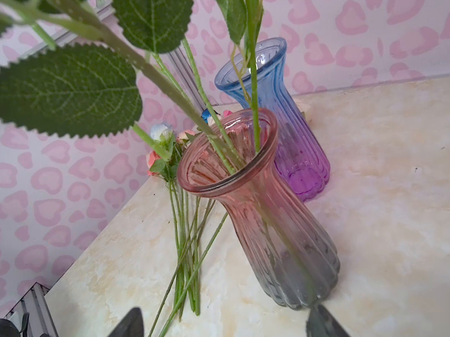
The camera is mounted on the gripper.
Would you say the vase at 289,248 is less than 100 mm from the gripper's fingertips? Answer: no
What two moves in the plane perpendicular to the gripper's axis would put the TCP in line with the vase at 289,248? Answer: right by 64 mm, then down by 90 mm
